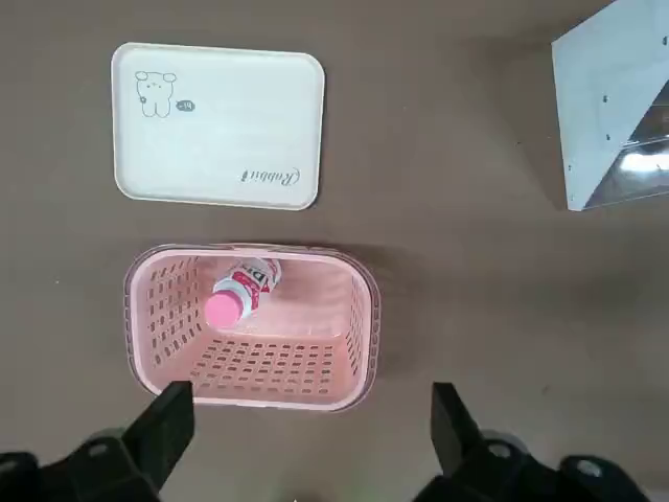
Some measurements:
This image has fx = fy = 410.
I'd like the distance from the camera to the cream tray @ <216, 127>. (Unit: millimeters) Its depth is about 596 mm.
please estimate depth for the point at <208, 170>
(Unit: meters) Depth: 0.610 m.
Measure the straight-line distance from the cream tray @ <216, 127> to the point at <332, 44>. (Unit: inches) Around 8.1 in.
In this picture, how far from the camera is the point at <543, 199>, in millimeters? Close to 603 mm.
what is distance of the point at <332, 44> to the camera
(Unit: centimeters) I'd say 57.1 cm.
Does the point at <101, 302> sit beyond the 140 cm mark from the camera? No
